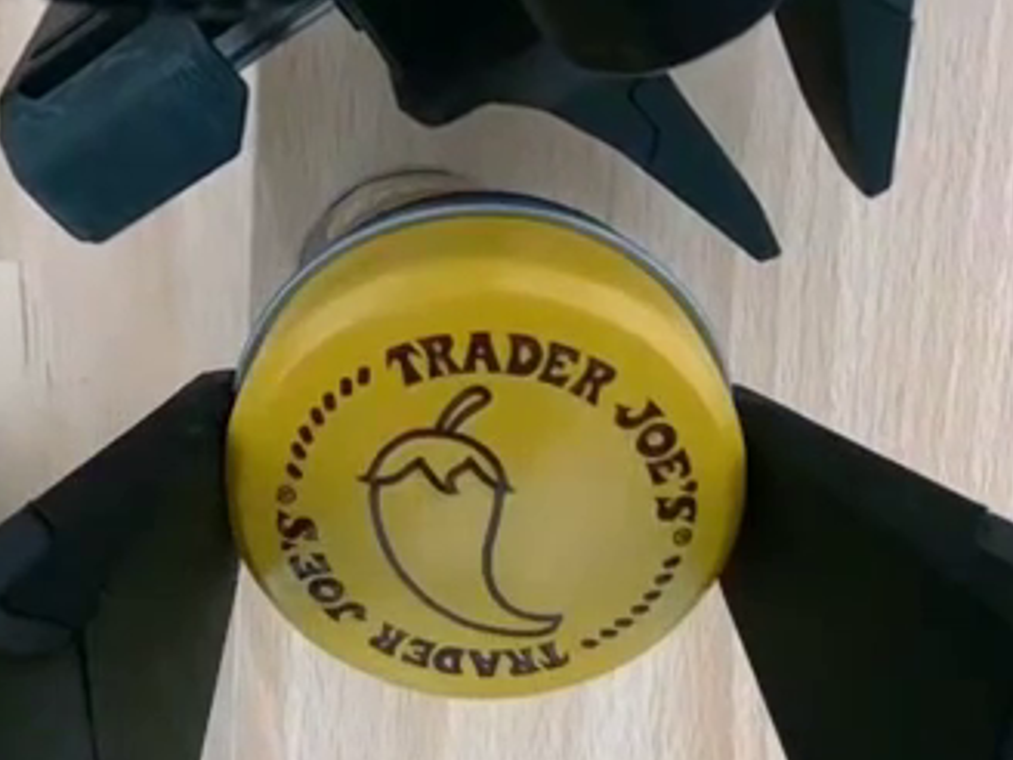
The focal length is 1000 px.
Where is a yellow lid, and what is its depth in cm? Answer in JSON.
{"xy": [489, 464], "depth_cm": 8.8}
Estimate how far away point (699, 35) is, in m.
0.074
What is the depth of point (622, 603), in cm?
9.2
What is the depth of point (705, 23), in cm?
7.3
